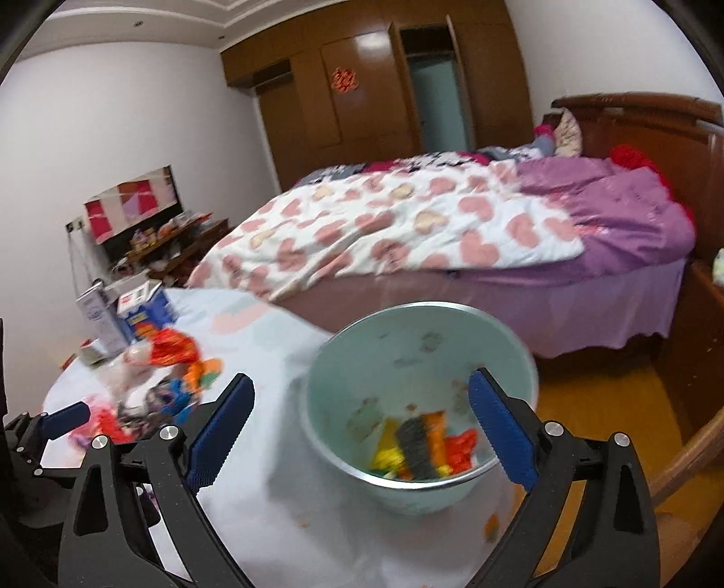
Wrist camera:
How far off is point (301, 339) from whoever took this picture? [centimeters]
32.7 cm

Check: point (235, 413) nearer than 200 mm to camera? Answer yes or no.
yes

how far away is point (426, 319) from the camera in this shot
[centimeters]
33.5 cm

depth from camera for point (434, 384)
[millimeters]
377 mm

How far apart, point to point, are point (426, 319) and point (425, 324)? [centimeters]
0.8 cm

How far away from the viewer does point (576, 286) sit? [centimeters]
58.8 cm

